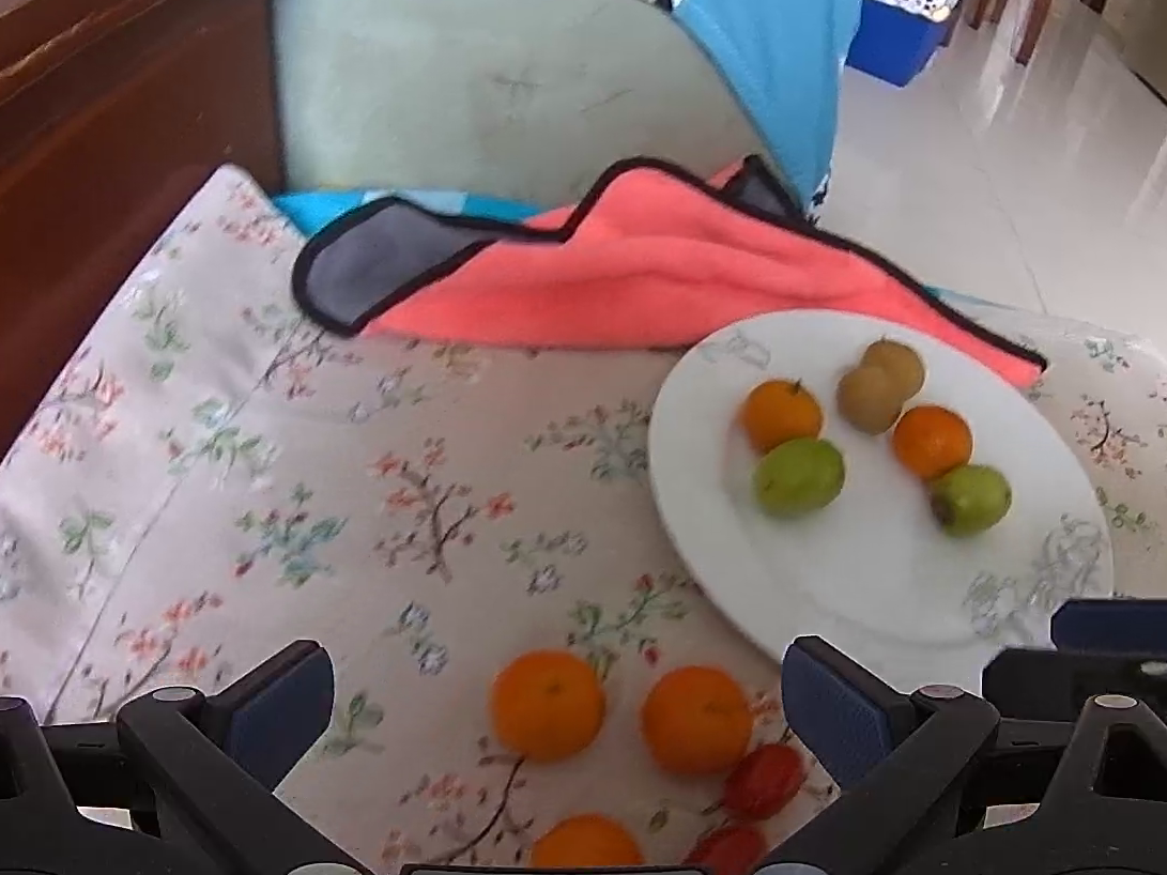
(1) To get rid of the white plate located at (923, 604) with a single half-width crop, which side should I cut away, right or left?
[A] left
[B] right
Solution: [B] right
(2) To set a cup down right next to the white plate located at (923, 604), which side of the image should it go on, left or right?
[A] right
[B] left
Solution: [A] right
